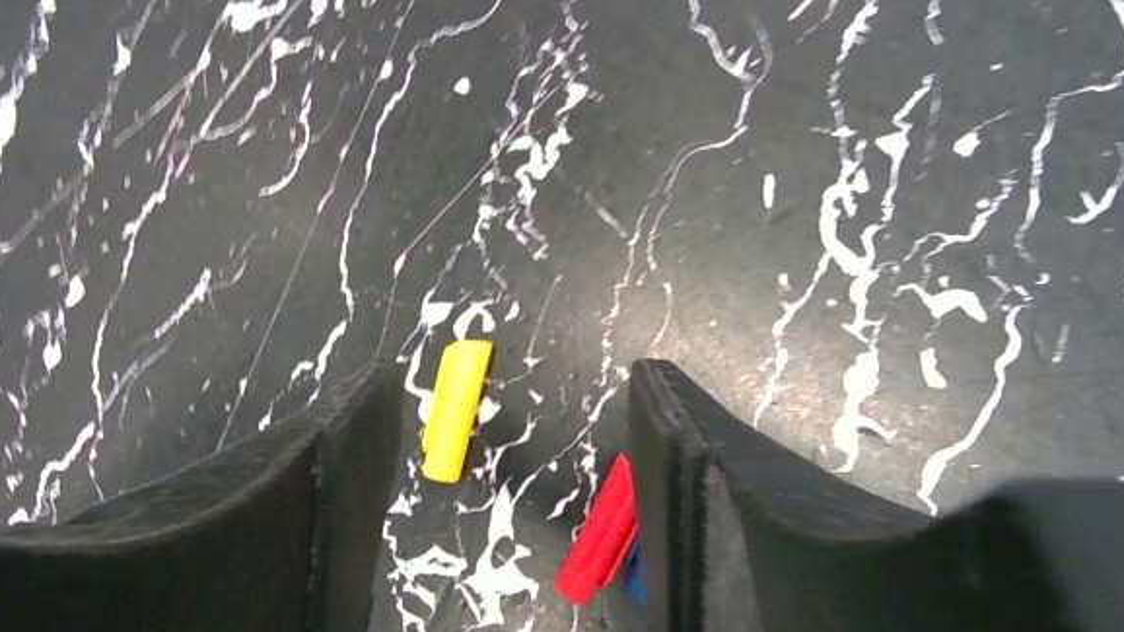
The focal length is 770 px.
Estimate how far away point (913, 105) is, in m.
0.23
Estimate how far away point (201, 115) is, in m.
0.26
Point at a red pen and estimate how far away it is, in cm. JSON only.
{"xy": [603, 541], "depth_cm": 21.2}
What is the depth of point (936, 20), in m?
0.23
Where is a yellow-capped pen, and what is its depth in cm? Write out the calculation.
Position in the image: (465, 360)
Opposite edges: (438, 481), (469, 341)
Size in pixels = √((469 - 438)² + (481 - 341)²) = 143 px
Actual size ≈ 4.1 cm
Distance from the camera = focal length × actual size / size in pixels = 770 × 4.1 / 143 = 22.1 cm
